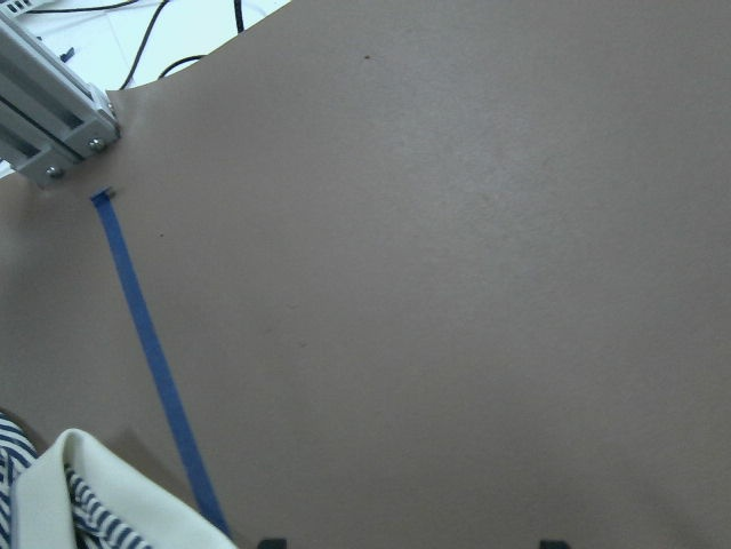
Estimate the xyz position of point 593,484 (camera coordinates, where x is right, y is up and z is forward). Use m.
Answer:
(0.089, -0.084, 0.208)

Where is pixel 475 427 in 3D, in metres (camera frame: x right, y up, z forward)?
(0.047, -0.066, 0.228)

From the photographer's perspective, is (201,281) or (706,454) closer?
(706,454)

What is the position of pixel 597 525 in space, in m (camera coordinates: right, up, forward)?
(0.089, -0.097, 0.203)

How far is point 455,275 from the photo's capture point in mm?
256

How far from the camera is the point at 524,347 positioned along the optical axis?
0.771 ft

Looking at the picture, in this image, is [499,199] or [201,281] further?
[201,281]

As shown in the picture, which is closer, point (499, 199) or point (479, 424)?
point (479, 424)

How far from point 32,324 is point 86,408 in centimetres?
7.0

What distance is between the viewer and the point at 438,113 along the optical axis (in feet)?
0.957

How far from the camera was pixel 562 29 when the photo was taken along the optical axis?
291 millimetres

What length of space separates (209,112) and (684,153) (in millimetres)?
268

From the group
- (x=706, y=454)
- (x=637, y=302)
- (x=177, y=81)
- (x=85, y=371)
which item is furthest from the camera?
(x=177, y=81)

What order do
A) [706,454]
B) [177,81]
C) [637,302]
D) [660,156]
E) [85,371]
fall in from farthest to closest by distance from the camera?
[177,81] → [85,371] → [660,156] → [637,302] → [706,454]

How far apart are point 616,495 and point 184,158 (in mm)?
289

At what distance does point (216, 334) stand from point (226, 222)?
0.066m

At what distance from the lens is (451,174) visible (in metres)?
0.276

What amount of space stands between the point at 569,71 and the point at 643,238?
10.2 cm

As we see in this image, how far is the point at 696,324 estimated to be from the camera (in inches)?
8.68

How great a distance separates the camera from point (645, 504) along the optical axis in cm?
20.2

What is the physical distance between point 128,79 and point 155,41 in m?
0.050

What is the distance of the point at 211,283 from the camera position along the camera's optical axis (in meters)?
0.289

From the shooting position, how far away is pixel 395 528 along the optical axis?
0.221m
